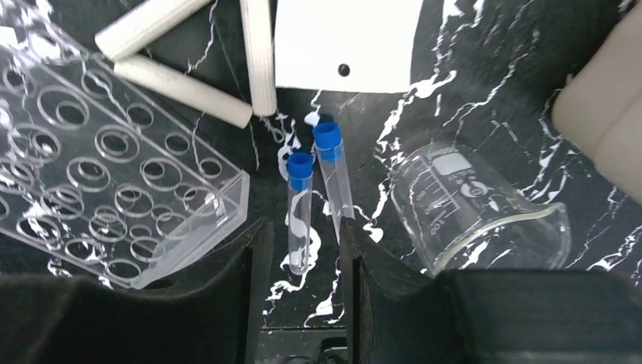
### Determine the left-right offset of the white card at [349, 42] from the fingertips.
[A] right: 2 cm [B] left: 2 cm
A

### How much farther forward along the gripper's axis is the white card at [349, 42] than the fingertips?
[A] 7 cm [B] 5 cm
B

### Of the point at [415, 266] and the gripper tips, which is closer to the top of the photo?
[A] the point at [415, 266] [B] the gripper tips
B

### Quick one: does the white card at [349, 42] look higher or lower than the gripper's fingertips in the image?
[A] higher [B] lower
A

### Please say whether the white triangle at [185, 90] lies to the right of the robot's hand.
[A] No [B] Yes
A

